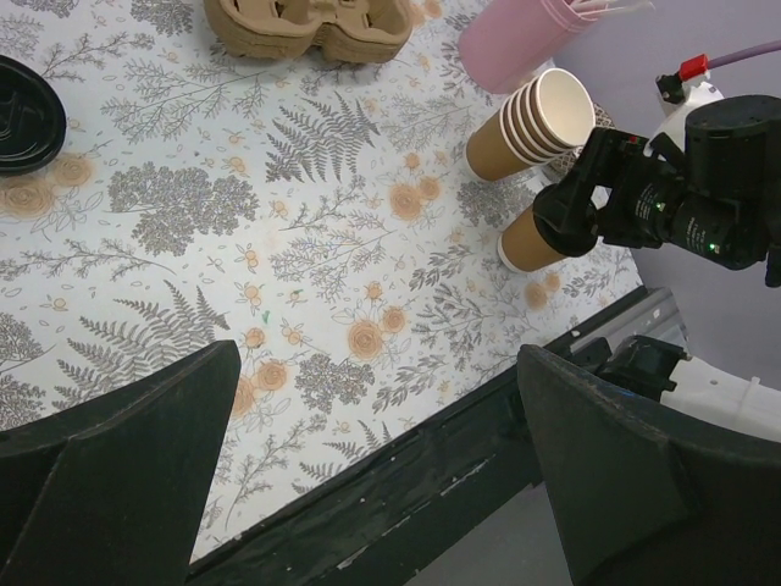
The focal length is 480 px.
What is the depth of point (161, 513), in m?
0.10
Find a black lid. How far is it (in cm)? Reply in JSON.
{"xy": [31, 106], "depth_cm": 38.1}
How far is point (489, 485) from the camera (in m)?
0.55
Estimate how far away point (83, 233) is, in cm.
40.3
